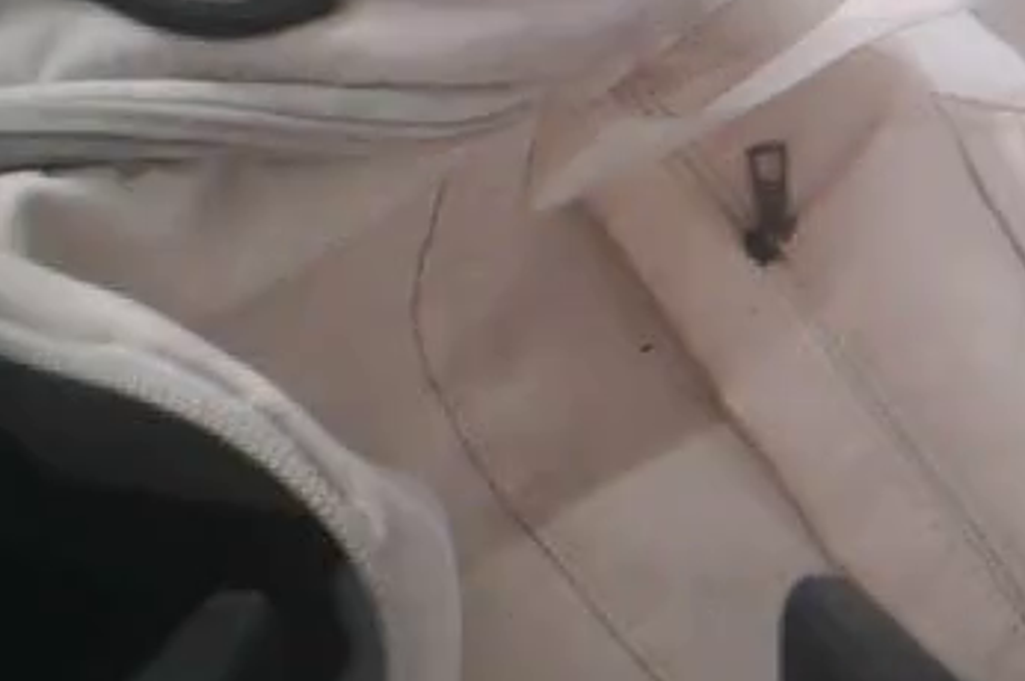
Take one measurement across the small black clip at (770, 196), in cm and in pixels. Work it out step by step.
Physical span ≈ 3.7 cm
Edge pixels: (770, 143), (770, 264)
Apparent span = 264 - 143 = 121 px
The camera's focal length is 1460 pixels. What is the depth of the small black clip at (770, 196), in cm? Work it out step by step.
Depth = focal length * physical span / apparent span = 1460 * 3.7 / 121 = 44.6 cm
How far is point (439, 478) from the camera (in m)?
0.387
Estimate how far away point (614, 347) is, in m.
0.415
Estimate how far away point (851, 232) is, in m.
0.420
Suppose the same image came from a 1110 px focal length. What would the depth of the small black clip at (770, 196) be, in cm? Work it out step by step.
Depth = focal length * physical span / apparent span = 1110 * 3.7 / 121 = 33.9 cm
